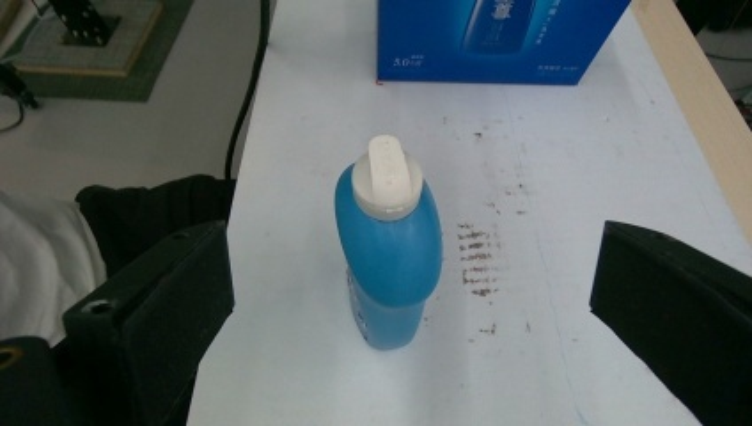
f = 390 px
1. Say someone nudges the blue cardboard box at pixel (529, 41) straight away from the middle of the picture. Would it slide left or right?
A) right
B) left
A
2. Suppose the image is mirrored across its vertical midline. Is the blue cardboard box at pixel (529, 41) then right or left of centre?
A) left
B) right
A
